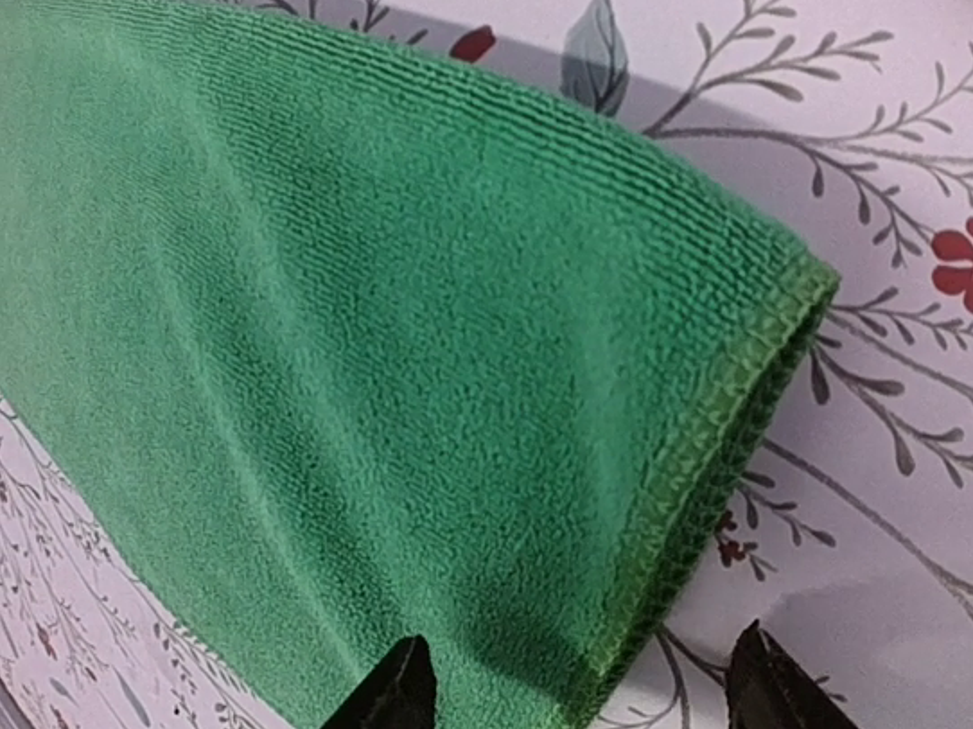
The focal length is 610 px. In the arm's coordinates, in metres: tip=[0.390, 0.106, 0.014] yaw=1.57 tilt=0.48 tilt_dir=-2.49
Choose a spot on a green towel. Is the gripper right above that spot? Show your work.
Green towel: at (388, 351)
Spot straight below the gripper: (581, 664)
Gap right in the image: about -0.033 m
Gap up in the image: about 0.052 m
Image right, in the arm's axes = (cos(yaw), sin(yaw)) = (cos(1.57), sin(1.57)) = (0.001, 1.000)
Image up, in the arm's axes = (-sin(yaw), cos(yaw)) = (-1.000, 0.001)
Move = gap right * image right + gap up * image up = -0.033 * (0.001, 1.000) + 0.052 * (-1.000, 0.001) = (-0.052, -0.033) m
Goal = tip + move = (0.390, 0.106) + (-0.052, -0.033) = (0.338, 0.073) m
Length of the move = sqrt((-0.052)^2 + (-0.033)^2) = 0.062 m
Lined up (within 0.02 m)? 0.062 >= 0.02, so no
